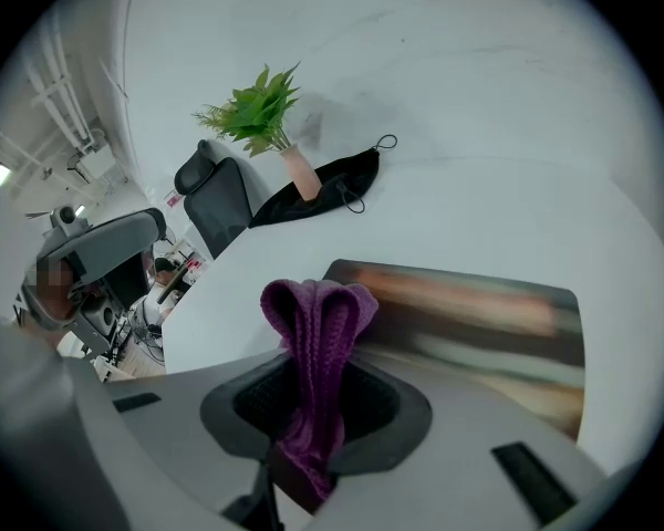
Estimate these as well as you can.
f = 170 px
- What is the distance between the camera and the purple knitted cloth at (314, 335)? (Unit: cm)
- 8.3 cm
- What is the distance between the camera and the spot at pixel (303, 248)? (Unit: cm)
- 25.4 cm
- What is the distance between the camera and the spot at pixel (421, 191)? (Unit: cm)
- 23.4 cm
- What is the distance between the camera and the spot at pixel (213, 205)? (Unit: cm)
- 67.3 cm
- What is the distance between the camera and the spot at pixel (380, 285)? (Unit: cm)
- 14.9 cm
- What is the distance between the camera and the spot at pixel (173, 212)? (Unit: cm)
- 95.3 cm
